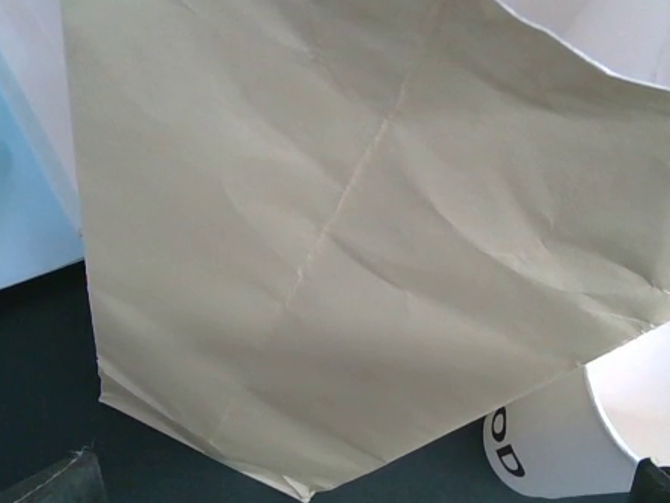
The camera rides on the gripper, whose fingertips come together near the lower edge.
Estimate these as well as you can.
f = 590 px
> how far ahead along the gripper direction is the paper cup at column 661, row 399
6.6 inches along the approach axis.
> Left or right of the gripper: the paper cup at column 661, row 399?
Confirmed: right.
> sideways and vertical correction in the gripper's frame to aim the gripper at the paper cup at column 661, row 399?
It's 5.6 inches right and 4.0 inches down in the gripper's frame.
